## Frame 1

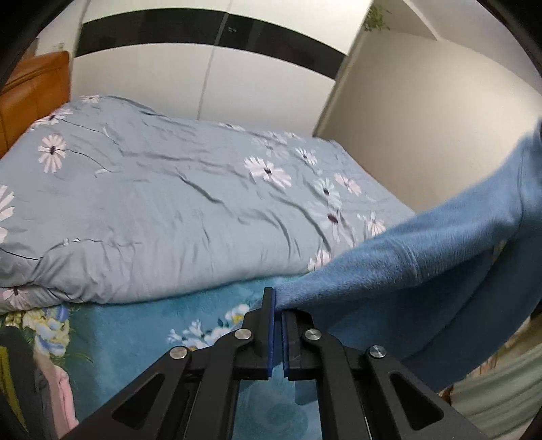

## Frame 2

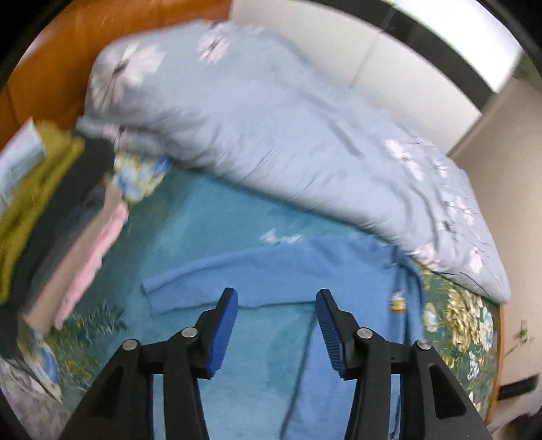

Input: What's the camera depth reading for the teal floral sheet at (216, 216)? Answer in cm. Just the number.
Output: 43.5
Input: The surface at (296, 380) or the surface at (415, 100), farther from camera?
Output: surface at (415, 100)
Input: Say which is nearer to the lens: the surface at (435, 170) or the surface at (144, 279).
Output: surface at (144, 279)
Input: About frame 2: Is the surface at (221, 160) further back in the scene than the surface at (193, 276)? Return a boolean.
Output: True
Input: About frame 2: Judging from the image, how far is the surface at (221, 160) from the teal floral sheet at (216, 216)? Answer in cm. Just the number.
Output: 12.8
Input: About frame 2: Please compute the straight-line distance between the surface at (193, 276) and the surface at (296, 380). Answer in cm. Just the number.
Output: 26.5
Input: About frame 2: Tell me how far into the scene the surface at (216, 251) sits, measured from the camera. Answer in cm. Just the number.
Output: 39.3
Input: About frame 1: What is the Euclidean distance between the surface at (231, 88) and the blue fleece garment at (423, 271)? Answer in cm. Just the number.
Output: 139.3
